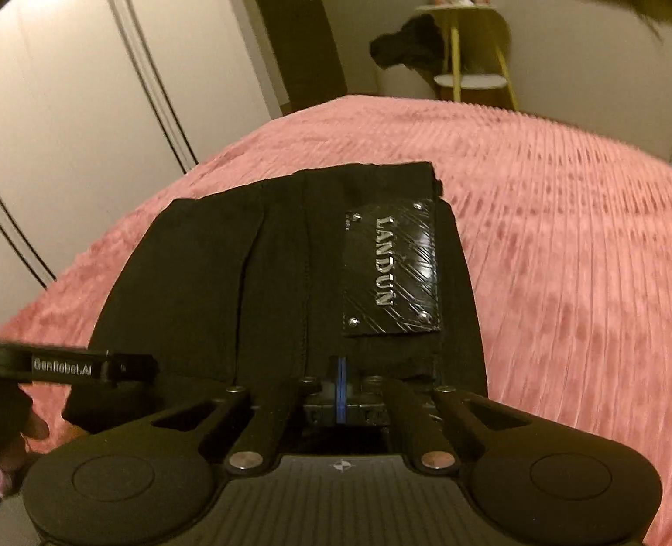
(1) Say which is nearer to the lens: the pants at <272, 277> or the yellow-legged side table at <473, 81>. Reply in plain English.
Solution: I'd say the pants.
(2) How far is the yellow-legged side table at <473, 81> to the pants at <272, 277>? In metres, please. Roughly is fine. Reply in plain English.
Solution: Around 1.65 metres.
(3) Are the camera and the bedspread at <577, 255> separated by more than 0.3 metres? (yes/no)
Solution: No.
(4) Which is nearer in depth, the point at <497, 312> or the point at <308, 55>? Reply in plain English.
Solution: The point at <497, 312> is closest.
